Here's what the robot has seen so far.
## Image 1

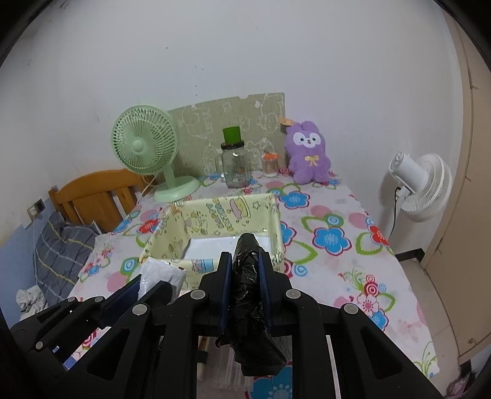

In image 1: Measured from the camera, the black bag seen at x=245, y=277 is 11.2 cm away.
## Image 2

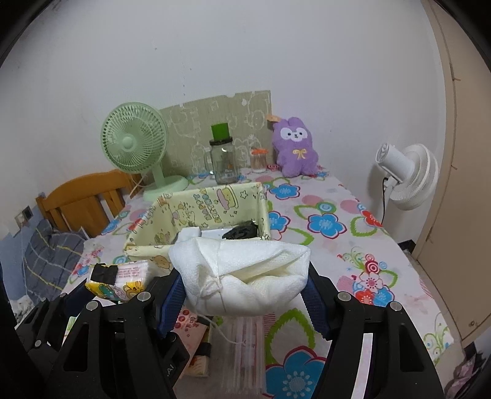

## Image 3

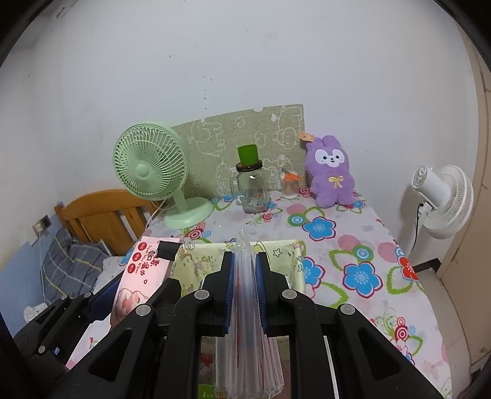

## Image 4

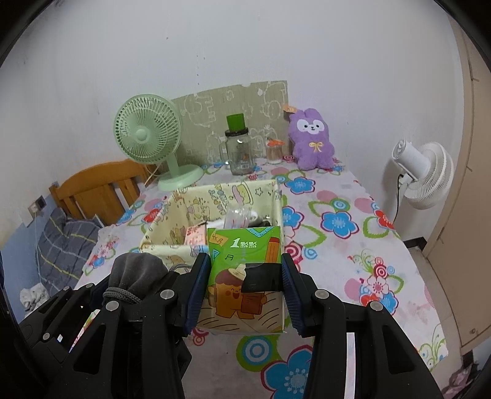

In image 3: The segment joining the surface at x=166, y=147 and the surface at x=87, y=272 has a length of 78.0 cm.
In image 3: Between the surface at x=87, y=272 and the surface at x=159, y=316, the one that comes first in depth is the surface at x=159, y=316.
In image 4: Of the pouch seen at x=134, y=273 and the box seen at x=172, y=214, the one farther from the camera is the box.
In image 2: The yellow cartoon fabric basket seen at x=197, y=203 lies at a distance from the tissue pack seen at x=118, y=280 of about 23.7 cm.
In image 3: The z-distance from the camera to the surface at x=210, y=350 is 18.9 cm.
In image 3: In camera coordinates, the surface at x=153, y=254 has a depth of 13.0 cm.
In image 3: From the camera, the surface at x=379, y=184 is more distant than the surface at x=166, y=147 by 19.1 cm.
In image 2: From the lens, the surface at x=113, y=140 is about 41.4 cm away.
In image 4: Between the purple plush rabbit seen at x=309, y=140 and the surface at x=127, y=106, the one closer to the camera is the surface at x=127, y=106.
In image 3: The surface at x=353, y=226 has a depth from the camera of 40.8 cm.
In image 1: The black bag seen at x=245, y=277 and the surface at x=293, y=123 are 60.4 cm apart.
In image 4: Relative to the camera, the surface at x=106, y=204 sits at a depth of 82.4 cm.
